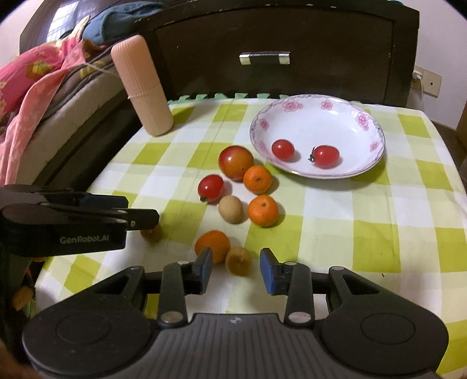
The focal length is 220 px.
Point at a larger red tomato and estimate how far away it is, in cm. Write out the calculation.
Pixel: (235, 159)
Opposite edges: (225, 174), (245, 148)
Apparent size = √((245 − 225)² + (174 − 148)²) = 33 px
Real size ≈ 4.0 cm
Depth = focal length × real size ÷ apparent size = 220 × 4.0 ÷ 33 = 26.7 cm
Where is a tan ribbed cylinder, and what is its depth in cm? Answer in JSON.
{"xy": [130, 54], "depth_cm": 23.9}
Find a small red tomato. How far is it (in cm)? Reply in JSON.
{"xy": [325, 155], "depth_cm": 23.7}
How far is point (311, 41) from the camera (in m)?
0.276
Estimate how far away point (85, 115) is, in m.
0.311
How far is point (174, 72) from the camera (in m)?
0.411
